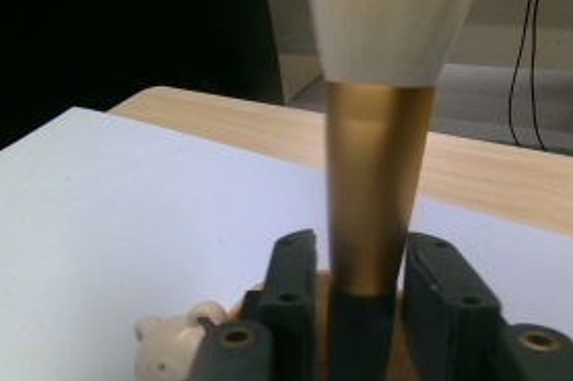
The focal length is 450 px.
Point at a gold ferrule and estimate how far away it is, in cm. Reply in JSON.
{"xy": [378, 114], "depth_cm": 7.2}
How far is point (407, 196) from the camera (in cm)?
8.0
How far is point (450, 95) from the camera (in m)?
1.541
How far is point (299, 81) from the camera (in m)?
1.828
